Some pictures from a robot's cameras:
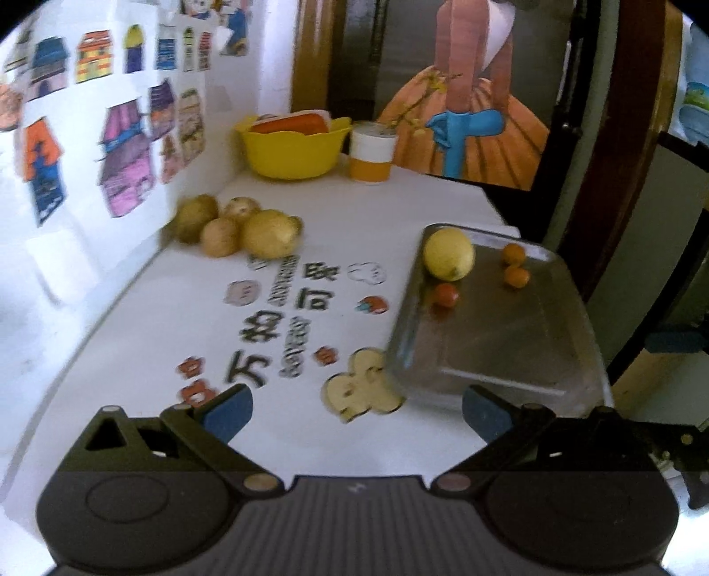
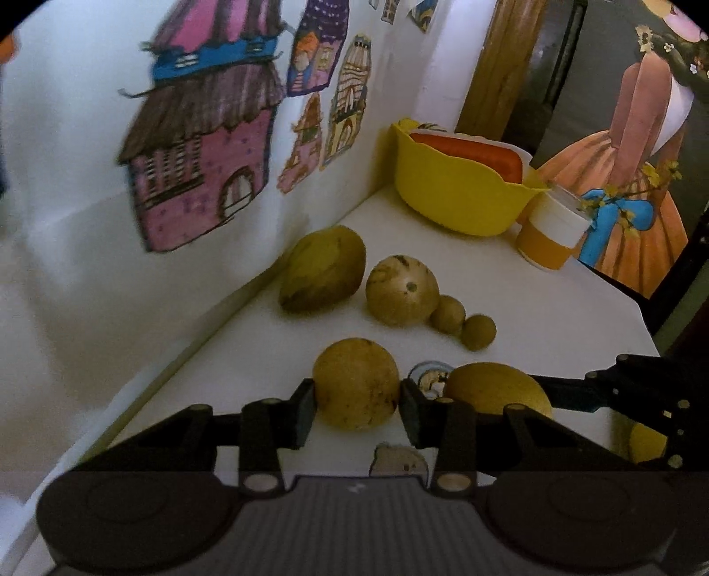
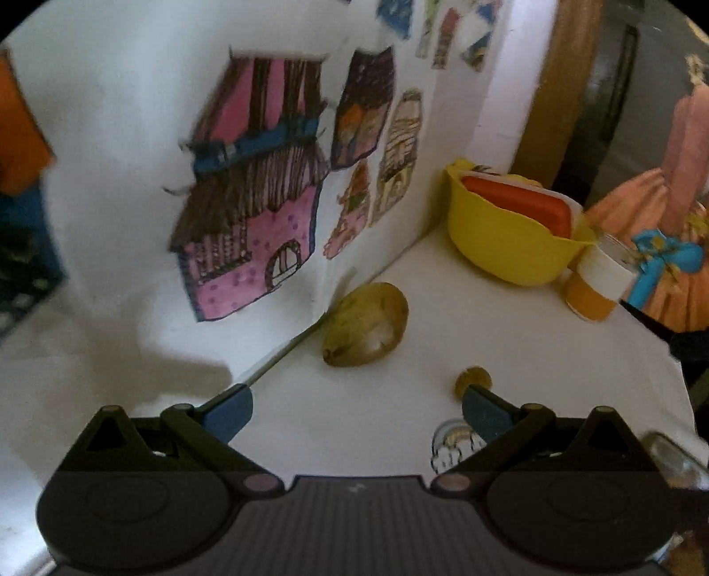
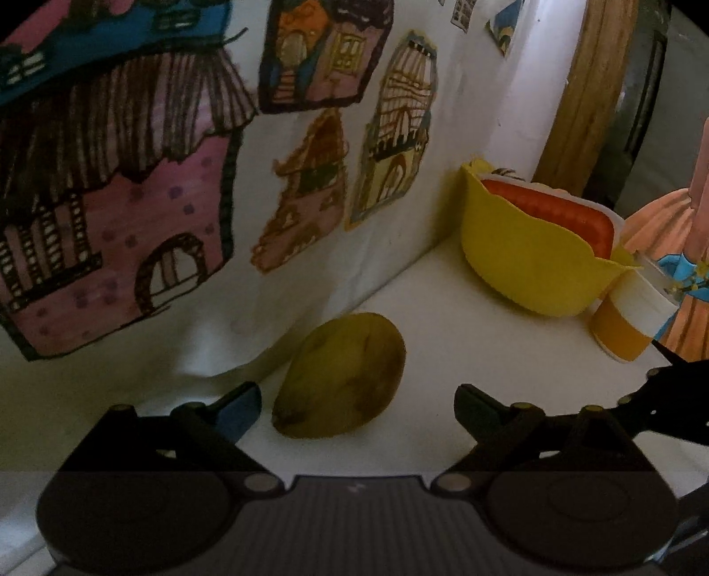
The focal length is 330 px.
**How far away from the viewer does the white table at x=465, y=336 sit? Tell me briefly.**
Roughly 243mm from the viewpoint.

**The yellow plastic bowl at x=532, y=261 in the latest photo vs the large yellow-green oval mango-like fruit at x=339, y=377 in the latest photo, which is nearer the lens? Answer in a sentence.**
That's the large yellow-green oval mango-like fruit.

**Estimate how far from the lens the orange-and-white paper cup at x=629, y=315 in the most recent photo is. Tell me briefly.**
Around 250mm.

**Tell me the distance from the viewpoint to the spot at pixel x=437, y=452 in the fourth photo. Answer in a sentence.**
It's about 160mm away.

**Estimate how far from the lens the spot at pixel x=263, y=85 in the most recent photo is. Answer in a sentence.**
It's about 66mm away.

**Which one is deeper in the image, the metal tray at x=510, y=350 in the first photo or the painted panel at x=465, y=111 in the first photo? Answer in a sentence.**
That's the painted panel.

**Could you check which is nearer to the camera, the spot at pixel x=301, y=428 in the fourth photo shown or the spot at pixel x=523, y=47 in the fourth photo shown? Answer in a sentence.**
That would be the spot at pixel x=301, y=428 in the fourth photo shown.

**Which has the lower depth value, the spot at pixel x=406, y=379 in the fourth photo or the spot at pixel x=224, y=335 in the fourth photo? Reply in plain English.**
Should be the spot at pixel x=224, y=335 in the fourth photo.

